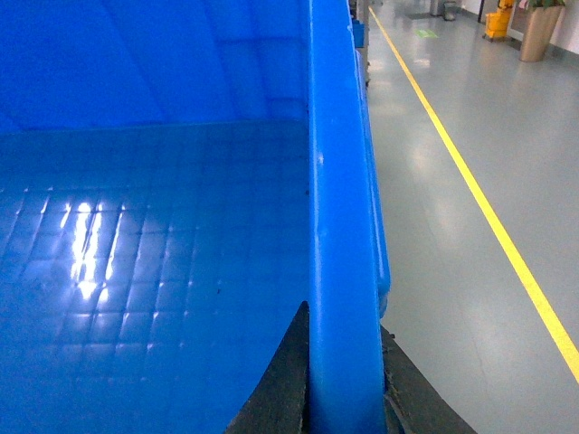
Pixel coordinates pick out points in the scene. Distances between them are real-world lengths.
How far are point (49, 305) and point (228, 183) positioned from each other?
156mm

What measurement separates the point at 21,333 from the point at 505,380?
1321 millimetres

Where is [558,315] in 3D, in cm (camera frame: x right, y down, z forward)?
(96.2, 32.7, 131.8)

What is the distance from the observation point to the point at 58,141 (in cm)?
32.6

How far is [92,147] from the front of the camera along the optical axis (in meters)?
0.319

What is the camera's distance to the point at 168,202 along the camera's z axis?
290mm

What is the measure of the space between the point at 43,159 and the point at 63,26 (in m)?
0.130

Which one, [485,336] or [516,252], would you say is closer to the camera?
[485,336]

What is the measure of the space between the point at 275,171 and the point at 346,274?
0.220 m

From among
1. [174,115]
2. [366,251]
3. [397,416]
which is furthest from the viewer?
[174,115]

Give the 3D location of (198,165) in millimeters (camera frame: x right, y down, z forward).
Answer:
(-80, -49, 302)

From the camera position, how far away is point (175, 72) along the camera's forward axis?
0.885ft

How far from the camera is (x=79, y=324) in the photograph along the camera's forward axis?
0.251m

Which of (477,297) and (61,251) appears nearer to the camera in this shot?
(61,251)

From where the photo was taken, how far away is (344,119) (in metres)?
0.106

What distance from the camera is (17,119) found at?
0.323m

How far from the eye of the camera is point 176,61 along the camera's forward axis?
0.851 ft

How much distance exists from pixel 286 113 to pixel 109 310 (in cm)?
20.4

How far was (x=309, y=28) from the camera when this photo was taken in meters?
0.132

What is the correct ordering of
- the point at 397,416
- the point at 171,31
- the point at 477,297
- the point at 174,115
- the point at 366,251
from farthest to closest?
the point at 477,297
the point at 174,115
the point at 171,31
the point at 366,251
the point at 397,416

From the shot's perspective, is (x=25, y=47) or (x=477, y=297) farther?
(x=477, y=297)

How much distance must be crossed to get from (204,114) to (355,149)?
0.242 m

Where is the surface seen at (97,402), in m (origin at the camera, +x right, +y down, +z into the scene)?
(-0.122, 0.110, 0.225)
